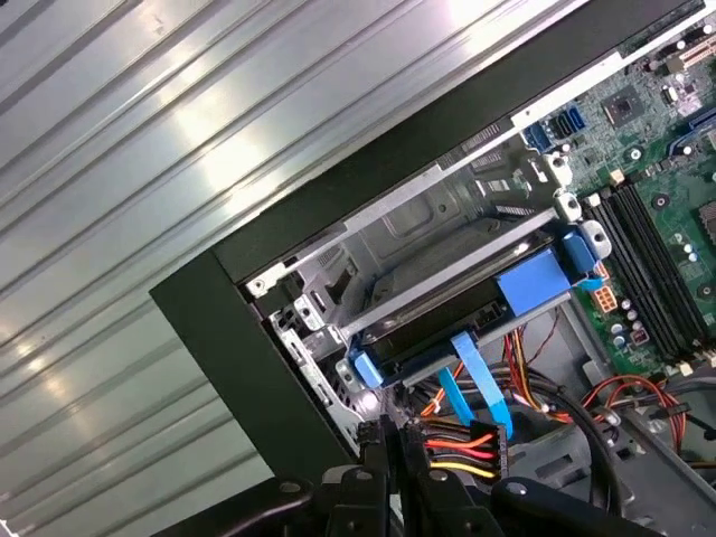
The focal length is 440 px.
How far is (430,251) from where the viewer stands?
301 millimetres

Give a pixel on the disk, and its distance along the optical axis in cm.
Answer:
(448,326), 20.1 cm

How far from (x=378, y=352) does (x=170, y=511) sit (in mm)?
332

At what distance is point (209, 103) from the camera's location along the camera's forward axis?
0.343 m

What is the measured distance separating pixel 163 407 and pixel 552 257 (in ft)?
1.151

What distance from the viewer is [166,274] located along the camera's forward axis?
0.371 meters

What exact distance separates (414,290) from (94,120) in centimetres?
31.2

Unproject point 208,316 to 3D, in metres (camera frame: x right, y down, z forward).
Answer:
(-0.064, 0.018, 0.189)

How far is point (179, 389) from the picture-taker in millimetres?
387

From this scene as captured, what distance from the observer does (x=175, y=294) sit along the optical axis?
7.41 inches

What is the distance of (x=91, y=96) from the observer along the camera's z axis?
13.75 inches

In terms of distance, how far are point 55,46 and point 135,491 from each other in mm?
389

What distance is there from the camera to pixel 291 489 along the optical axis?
0.104 meters

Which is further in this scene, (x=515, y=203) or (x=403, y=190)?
(x=515, y=203)

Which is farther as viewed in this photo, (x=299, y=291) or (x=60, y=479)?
(x=60, y=479)

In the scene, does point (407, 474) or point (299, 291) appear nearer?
point (407, 474)

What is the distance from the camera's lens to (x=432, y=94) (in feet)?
1.082

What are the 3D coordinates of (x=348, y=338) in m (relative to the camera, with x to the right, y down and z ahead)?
(-0.004, 0.030, 0.206)
